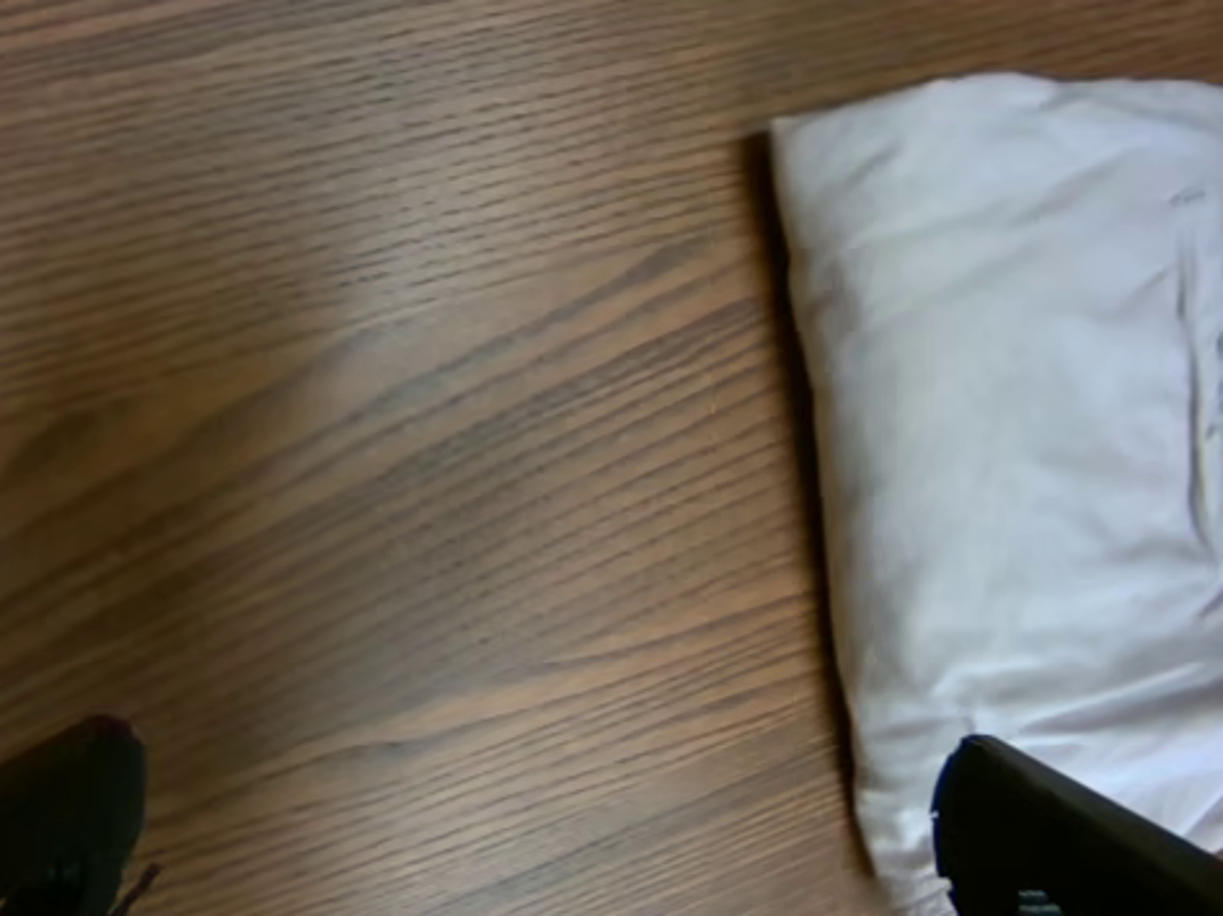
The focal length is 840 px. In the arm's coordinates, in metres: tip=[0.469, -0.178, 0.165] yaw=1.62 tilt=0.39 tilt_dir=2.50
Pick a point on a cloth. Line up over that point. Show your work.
Cloth: at (1079, 288)
Going straight down, the gripper lands at: (402, 492)
Gap right in the picture ≈ 0.249 m
Gap up in the picture ≈ 0.068 m
Picture right, in the arm's axes = (cos(yaw), sin(yaw)) = (cos(1.62), sin(1.62)) = (-0.049, 0.999)
Picture up, in the arm's axes = (-sin(yaw), cos(yaw)) = (-0.999, -0.049)
Move = gap right * picture right + gap up * picture up = 0.249 * (-0.049, 0.999) + 0.068 * (-0.999, -0.049) = (-0.080, 0.245) m
Goal = tip + move = (0.469, -0.178) + (-0.080, 0.245) = (0.389, 0.067) m
Length of the move = sqrt((-0.080)^2 + 0.245^2) = 0.258 m
Lined up before moving (within 0.02 m)? 0.258 >= 0.02, so no
